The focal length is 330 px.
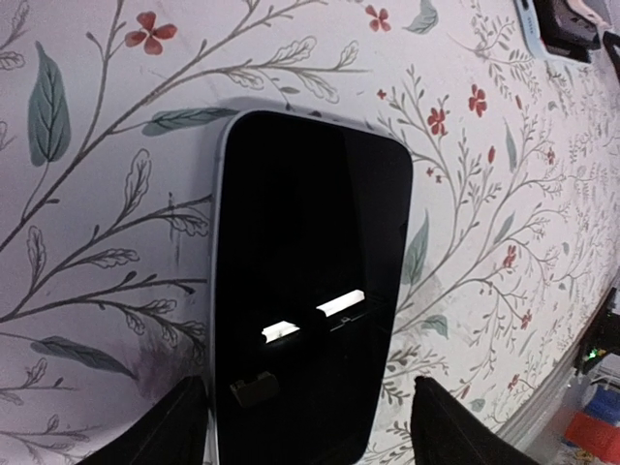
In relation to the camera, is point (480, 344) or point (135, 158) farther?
point (480, 344)

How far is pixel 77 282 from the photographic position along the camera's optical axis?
7.7cm

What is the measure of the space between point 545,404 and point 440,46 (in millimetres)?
429

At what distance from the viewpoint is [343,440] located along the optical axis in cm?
12.1

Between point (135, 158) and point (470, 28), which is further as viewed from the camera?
point (470, 28)

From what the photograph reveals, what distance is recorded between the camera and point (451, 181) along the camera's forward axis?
139 mm

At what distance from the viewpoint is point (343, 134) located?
3.94 inches

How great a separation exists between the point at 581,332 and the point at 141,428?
1.645 feet

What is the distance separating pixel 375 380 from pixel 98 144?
0.423 feet

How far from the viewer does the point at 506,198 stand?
0.164m

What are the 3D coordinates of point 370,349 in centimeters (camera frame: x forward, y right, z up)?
(12.0, 2.4, -4.6)

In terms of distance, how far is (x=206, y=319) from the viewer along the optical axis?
97mm

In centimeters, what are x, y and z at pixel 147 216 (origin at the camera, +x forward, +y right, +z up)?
(8.5, -4.4, 0.3)

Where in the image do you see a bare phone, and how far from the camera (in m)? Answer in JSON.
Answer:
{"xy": [310, 262], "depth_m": 0.101}

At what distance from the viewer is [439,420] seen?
0.070 metres

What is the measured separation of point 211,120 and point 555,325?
338 millimetres

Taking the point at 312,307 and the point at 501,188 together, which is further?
the point at 501,188

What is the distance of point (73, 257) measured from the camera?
0.076 m
